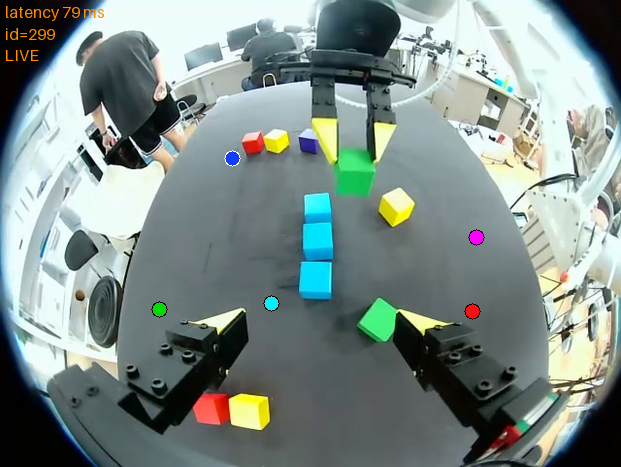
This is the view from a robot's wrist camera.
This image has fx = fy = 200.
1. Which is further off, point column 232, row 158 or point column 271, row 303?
Point column 232, row 158
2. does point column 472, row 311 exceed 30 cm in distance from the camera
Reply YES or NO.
NO
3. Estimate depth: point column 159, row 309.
20.3 cm
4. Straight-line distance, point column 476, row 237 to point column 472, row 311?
11.0 cm
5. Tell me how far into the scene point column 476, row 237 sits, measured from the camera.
22.9 cm
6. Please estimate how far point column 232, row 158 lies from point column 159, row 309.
29.1 cm
